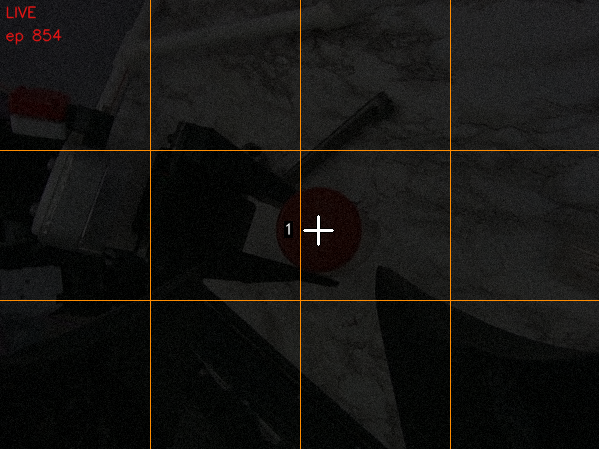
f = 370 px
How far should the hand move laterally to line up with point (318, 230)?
1.3 centimeters to the right.
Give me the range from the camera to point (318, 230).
16.5 centimeters.
